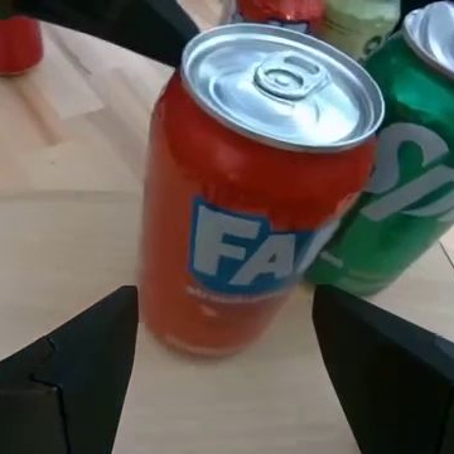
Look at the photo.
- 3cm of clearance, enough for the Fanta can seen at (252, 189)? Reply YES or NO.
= NO.
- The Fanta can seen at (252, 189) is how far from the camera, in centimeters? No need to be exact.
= 10
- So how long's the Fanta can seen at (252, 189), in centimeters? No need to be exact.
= 13
